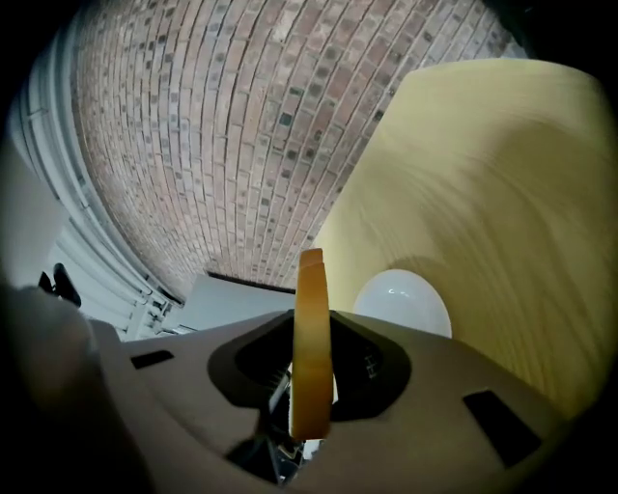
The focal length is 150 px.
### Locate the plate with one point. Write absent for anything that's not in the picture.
(x=405, y=299)

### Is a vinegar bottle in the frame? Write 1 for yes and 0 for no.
0

